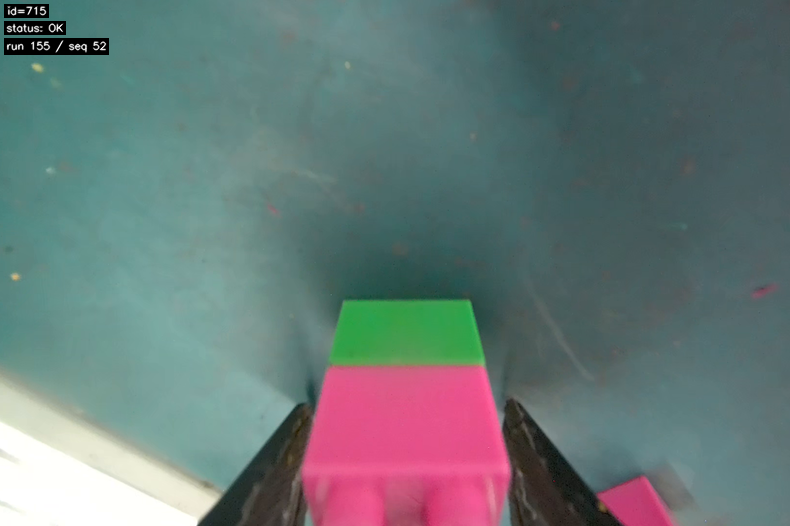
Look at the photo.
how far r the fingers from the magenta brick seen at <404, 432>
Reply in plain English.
Looks like 4.2 centimetres.

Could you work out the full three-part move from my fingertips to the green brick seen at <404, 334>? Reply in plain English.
0.2 centimetres to the left, 3.8 centimetres up and 0.5 centimetres back.

